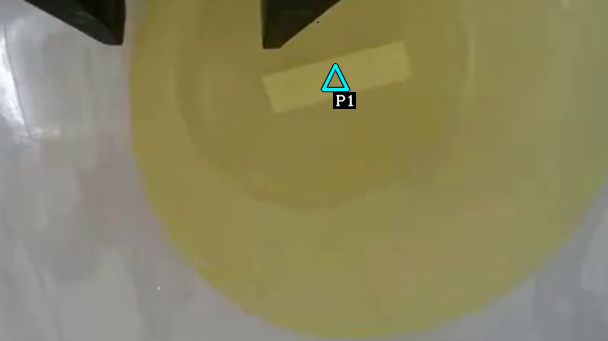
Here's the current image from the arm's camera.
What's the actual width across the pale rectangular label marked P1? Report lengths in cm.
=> 1.3 cm
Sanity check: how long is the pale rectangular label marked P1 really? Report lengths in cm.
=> 4.7 cm
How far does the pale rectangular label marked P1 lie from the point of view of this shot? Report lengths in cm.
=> 15.6 cm
